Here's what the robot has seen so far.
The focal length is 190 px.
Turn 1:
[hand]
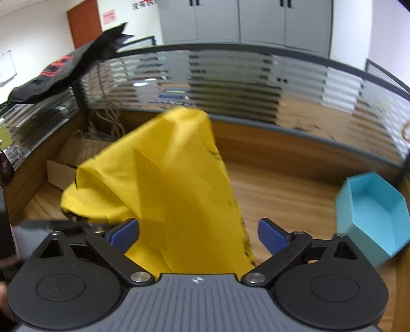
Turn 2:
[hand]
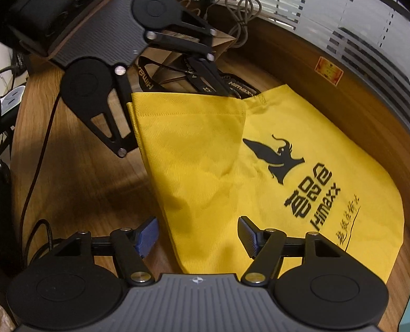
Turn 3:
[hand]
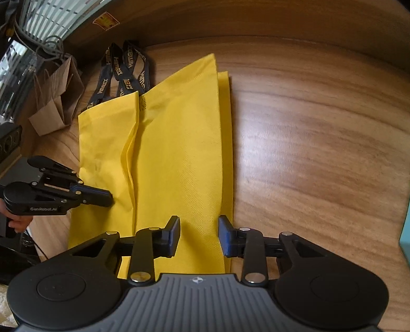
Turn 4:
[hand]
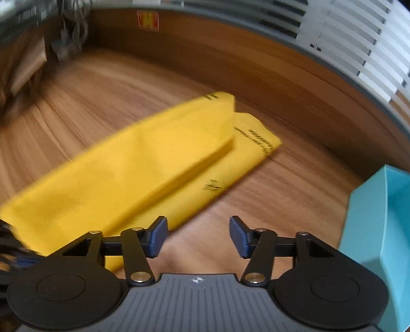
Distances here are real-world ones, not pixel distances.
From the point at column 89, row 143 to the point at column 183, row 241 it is two hundred two millimetres.
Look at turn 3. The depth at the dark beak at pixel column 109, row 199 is two hundred twenty-seven millimetres.
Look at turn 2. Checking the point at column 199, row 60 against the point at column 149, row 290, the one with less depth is the point at column 149, row 290.
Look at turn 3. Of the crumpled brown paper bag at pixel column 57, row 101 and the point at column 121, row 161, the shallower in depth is the point at column 121, row 161.
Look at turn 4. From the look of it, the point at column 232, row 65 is three hundred three millimetres from the camera.
